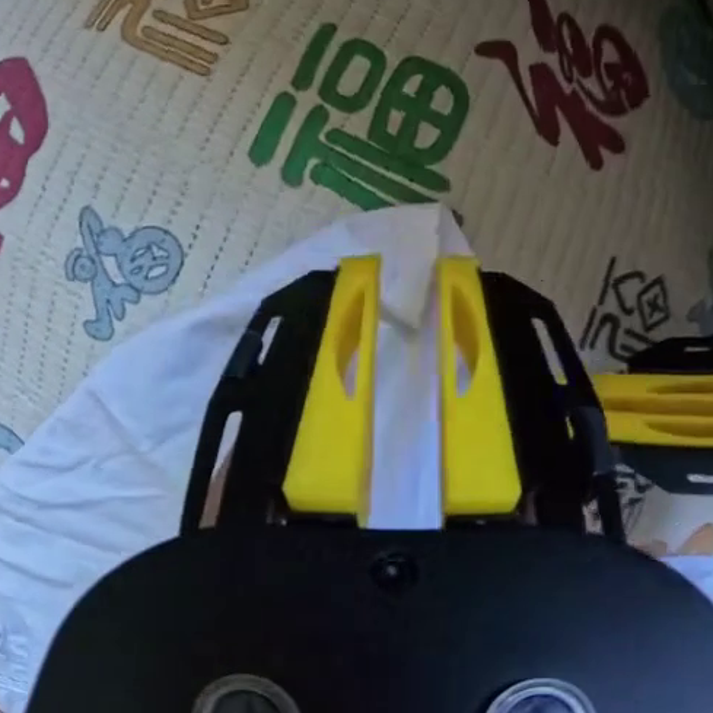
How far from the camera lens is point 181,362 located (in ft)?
0.588

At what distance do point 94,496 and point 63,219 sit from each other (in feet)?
0.440

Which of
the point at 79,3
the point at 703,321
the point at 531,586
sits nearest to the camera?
the point at 531,586

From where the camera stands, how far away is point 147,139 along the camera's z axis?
15.9 centimetres

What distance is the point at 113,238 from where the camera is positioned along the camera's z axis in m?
0.165

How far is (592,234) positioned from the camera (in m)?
0.197

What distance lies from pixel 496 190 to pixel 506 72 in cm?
7.1

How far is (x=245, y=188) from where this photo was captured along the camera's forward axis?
0.556 ft

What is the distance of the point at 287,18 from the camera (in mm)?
155

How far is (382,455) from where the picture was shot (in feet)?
0.654

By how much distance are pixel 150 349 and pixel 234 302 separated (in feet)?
0.146

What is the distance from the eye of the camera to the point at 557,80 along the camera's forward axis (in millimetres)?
178

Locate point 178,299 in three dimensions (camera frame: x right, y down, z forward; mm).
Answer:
(-80, -22, 174)

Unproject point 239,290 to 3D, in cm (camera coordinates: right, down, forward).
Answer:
(-5.2, -2.7, 17.7)

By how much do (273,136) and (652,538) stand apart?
35.2 cm

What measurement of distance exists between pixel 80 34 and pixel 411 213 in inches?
7.89

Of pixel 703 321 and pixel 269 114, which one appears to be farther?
pixel 703 321

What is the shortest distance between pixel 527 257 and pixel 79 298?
22.0 cm

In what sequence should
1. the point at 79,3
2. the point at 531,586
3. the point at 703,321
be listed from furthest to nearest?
the point at 703,321 > the point at 79,3 > the point at 531,586

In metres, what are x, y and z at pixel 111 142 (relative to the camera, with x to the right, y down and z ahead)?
(-0.119, -0.091, 0.157)

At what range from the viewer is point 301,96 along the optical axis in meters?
0.164

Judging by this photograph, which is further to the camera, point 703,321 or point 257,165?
point 703,321

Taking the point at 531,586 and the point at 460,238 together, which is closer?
the point at 531,586
